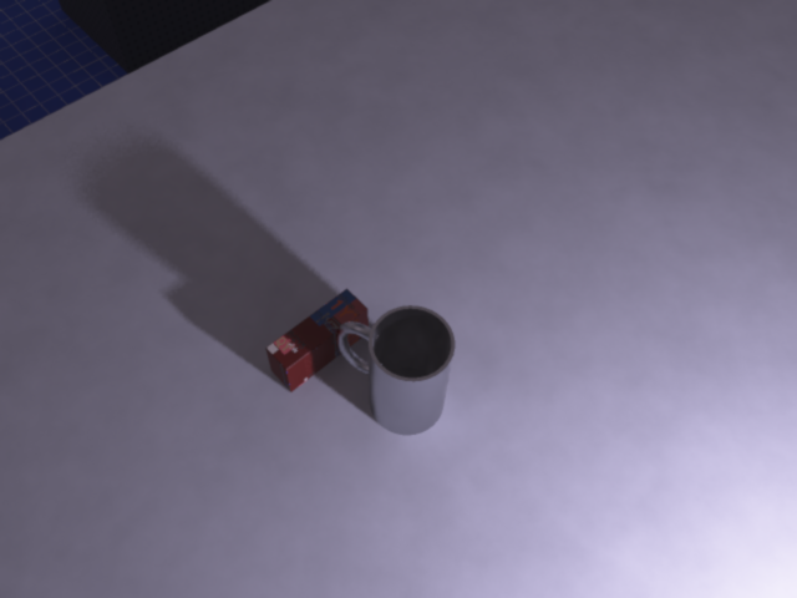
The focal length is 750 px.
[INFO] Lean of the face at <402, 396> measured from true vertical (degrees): 0 deg
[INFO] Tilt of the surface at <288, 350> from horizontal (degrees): 0 deg
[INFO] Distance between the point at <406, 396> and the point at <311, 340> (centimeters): 11.3 cm
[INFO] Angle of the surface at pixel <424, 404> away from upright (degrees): 0 deg
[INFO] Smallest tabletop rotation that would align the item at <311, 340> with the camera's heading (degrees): 45 deg
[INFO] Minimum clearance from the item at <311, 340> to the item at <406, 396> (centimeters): 1.0 cm
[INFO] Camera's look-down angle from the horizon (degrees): 58 deg
